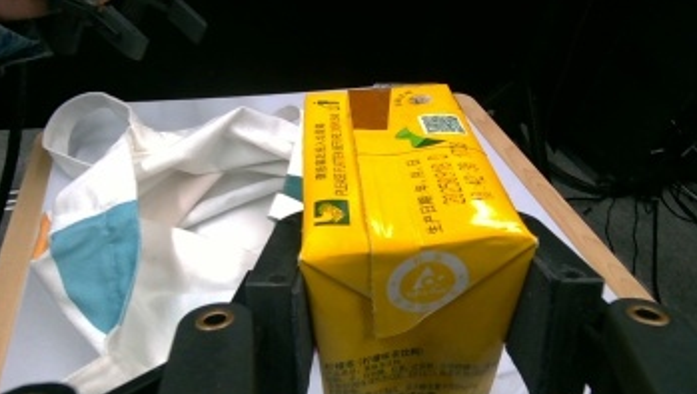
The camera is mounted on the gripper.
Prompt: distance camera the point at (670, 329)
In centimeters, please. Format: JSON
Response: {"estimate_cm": 5.9}

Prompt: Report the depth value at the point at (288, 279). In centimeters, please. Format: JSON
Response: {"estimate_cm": 7.1}

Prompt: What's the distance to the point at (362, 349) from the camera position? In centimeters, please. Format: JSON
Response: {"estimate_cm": 8.2}

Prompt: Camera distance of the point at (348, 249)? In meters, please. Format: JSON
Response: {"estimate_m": 0.071}

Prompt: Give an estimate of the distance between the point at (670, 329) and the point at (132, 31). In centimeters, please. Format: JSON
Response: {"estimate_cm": 42.4}

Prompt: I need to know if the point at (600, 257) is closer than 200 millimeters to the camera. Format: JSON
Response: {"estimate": false}

